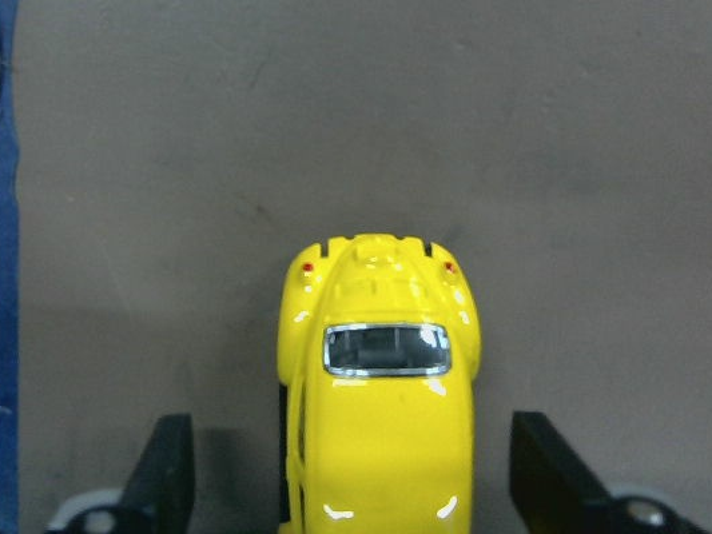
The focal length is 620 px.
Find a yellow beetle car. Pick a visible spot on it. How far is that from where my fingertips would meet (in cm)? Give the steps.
Where the fingertips would meet: pixel (350, 441), depth ≈ 16.0 cm
Yellow beetle car: pixel (378, 339), depth ≈ 12.5 cm
Forward = object depth - fingertip depth = 12.5 - 16.0 = -3.5 cm
Right of the fingertips ≈ 0.3 cm
Down from the fingertips ≈ -3.4 cm
Distance = sqrt(forward^2 + right^2 + down^2) = sqrt((-3.5)^2 + 0.3^2 + (-3.4)^2) = 4.9 cm
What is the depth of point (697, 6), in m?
0.153
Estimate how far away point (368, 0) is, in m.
0.153
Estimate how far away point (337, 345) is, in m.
0.125
